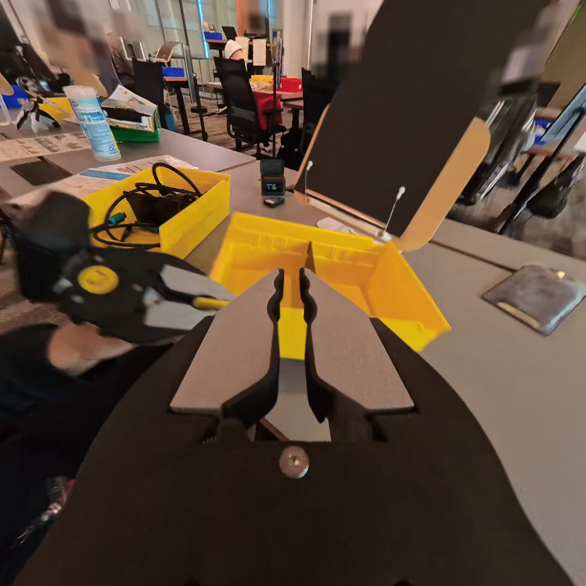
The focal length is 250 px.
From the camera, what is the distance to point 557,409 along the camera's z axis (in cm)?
33.5

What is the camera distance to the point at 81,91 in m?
0.790

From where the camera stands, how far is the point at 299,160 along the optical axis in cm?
292.5

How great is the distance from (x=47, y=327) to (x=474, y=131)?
0.647 meters

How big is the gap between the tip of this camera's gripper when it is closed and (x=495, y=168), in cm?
196.6

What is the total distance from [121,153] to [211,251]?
83.2 centimetres

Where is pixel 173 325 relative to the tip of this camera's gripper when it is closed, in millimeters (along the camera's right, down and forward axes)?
(-108, 43, 71)

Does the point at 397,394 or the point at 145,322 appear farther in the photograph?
the point at 145,322

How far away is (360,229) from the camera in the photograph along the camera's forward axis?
1.656 feet

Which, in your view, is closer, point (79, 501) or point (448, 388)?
point (79, 501)

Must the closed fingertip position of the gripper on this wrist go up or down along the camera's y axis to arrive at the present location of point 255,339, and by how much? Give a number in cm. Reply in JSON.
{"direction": "down", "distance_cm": 3.0}

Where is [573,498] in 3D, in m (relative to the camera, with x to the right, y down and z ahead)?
(0.302, 0.222, 0.265)

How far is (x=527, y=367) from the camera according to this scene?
380mm

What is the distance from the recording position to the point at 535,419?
32.4 cm

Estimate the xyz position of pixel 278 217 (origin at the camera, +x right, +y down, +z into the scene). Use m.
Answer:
(-0.040, -0.210, 0.687)

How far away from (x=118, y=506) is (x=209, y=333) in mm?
50

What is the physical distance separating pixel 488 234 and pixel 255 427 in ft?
2.503

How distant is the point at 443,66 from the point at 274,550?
0.645 meters

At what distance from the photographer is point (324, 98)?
6.685ft

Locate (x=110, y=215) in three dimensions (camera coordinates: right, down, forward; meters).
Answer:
(-0.409, -0.173, 0.551)

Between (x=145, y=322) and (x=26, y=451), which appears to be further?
(x=26, y=451)

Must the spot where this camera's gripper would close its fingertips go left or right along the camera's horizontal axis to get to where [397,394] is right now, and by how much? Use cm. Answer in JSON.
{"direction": "right", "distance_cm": 2.9}

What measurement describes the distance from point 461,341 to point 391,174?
330 mm

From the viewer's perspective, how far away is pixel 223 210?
639 mm

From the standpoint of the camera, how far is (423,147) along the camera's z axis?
1.452 ft

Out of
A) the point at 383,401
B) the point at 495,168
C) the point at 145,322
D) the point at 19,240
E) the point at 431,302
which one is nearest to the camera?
the point at 383,401

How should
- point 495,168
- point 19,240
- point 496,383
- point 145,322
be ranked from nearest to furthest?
1. point 19,240
2. point 145,322
3. point 496,383
4. point 495,168
